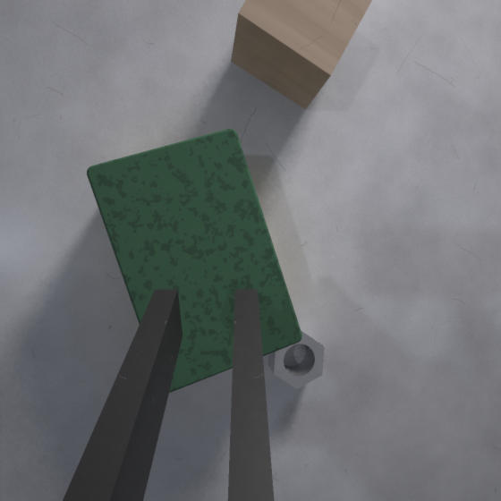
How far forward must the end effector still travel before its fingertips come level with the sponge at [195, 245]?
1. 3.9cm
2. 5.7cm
1.
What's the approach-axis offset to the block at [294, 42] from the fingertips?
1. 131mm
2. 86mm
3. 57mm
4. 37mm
2.
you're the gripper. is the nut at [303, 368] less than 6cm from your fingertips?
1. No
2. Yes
1.
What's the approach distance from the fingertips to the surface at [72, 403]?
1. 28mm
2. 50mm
1.
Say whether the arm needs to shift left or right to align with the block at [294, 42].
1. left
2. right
2.
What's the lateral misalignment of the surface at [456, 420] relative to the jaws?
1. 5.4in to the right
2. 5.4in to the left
1.
